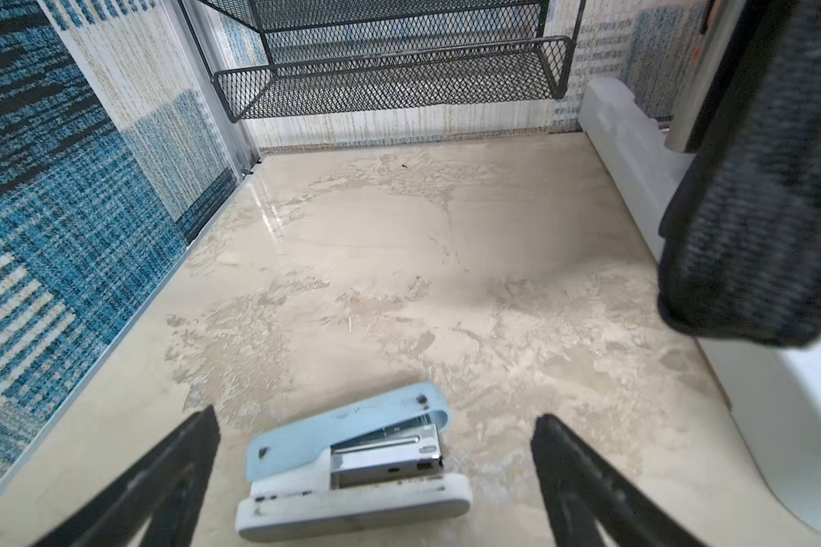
the pale blue stapler at [349, 461] along-axis offset from the fingertips (cm):
3
the pale blue stapler at [349, 461] horizontal side vs hand:
left
the pale blue stapler at [349, 461] vertical offset from gripper line, gripper frame (cm; positive means down):
7
